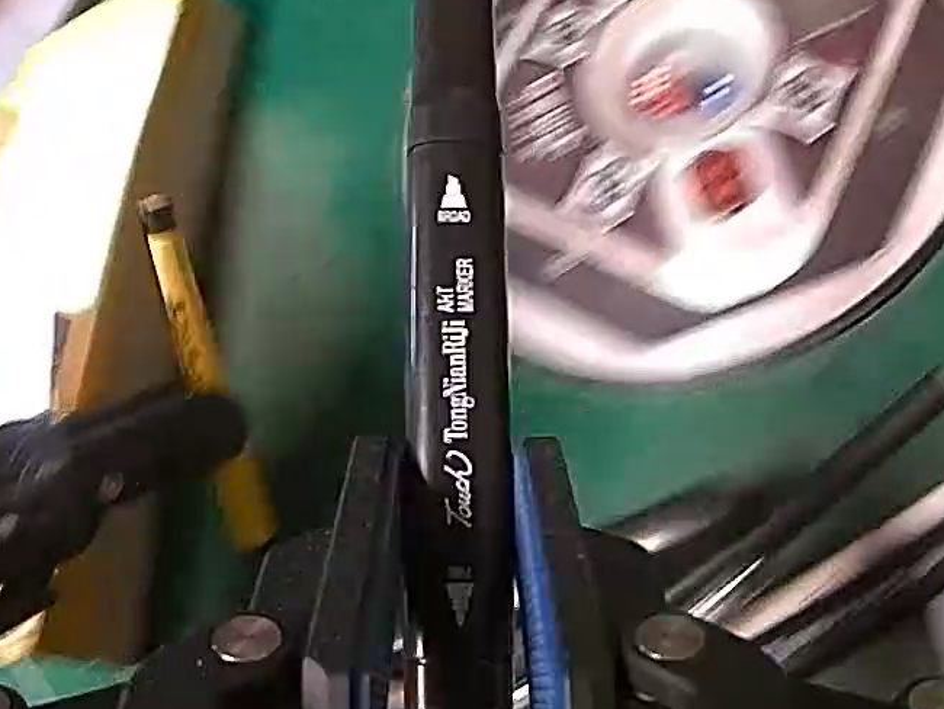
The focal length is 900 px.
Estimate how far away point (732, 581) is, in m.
0.189
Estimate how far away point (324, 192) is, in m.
0.324
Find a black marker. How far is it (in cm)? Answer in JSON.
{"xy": [458, 349], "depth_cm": 12.5}
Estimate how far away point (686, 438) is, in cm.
21.5
